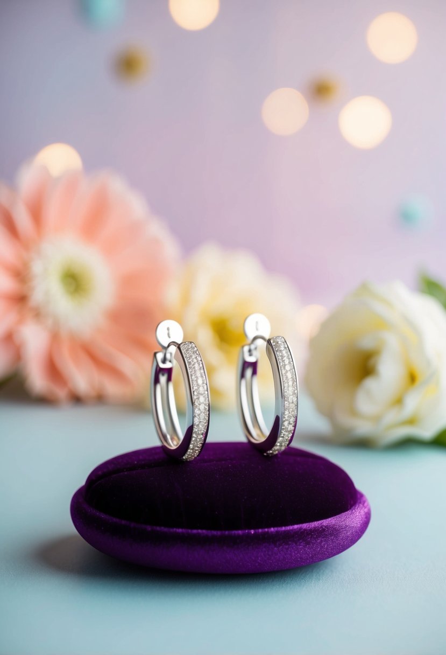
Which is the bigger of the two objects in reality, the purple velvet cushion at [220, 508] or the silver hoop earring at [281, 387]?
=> the purple velvet cushion
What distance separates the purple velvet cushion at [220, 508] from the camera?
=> roughly 20.6 cm
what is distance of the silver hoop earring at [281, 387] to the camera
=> roughly 23.4 cm
